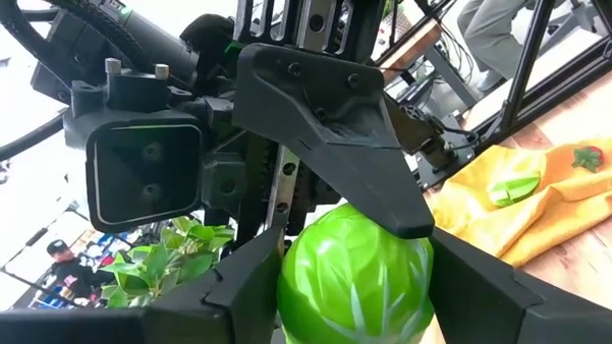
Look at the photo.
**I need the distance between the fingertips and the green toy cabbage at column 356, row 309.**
Around 3.2 centimeters

